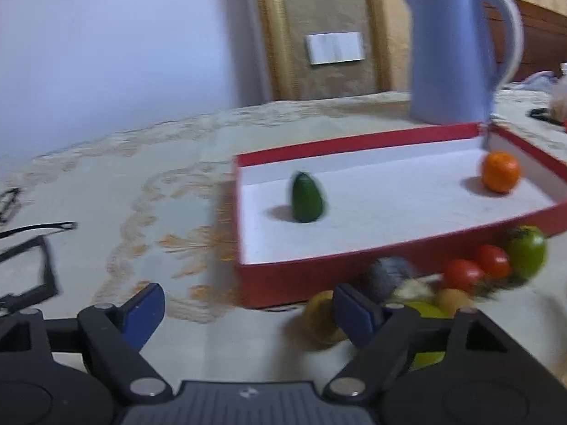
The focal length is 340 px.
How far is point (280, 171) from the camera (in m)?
0.352
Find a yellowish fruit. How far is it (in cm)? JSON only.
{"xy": [317, 318], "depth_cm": 16.2}
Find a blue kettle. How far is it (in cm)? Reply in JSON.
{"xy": [457, 75], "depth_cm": 40.7}
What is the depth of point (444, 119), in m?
0.449
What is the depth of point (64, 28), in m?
0.775
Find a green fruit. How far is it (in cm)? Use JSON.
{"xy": [307, 203], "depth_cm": 26.8}
